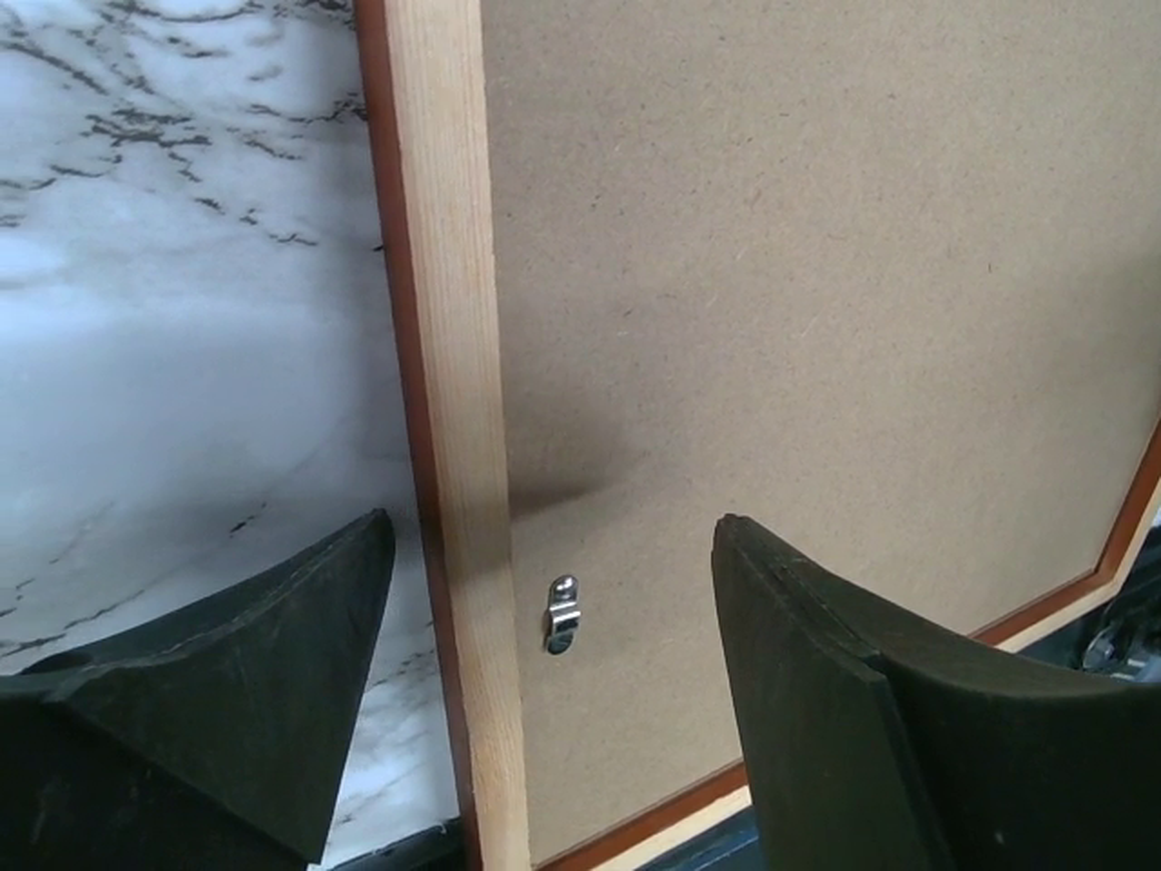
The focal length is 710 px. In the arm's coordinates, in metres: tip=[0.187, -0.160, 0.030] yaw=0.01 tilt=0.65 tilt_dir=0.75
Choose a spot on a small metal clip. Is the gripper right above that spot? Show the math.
Small metal clip: at (563, 617)
Going straight down, the gripper lands at: (520, 497)
Offset right in the image ~ 0.011 m
Offset up in the image ~ -0.040 m
Image right, in the arm's axes = (cos(yaw), sin(yaw)) = (cos(0.01), sin(0.01)) = (1.000, 0.010)
Image up, in the arm's axes = (-sin(yaw), cos(yaw)) = (-0.010, 1.000)
Move = offset right * image right + offset up * image up = 0.011 * (1.000, 0.010) + (-0.040) * (-0.010, 1.000) = (0.011, -0.040) m
New position = tip + move = (0.187, -0.160) + (0.011, -0.040) = (0.198, -0.200) m
Length of the move = sqrt(0.011**2 + (-0.040)**2) = 0.041 m
Lined up (within 0.02 m)? 0.041 >= 0.02, so no
